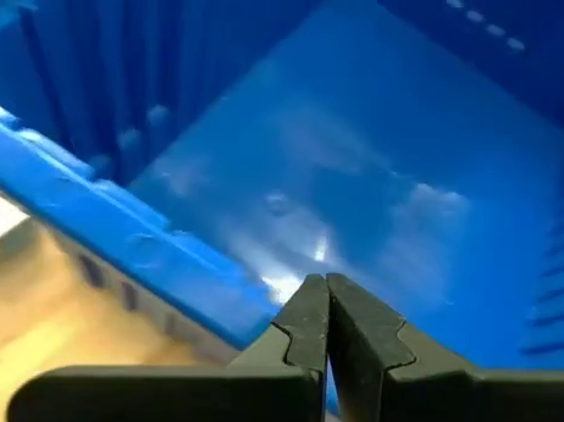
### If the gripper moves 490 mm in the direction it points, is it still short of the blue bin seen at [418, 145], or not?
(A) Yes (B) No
(B) No

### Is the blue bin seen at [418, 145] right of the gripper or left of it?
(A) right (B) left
(A) right

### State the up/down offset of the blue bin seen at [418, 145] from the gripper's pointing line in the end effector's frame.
3 mm up.

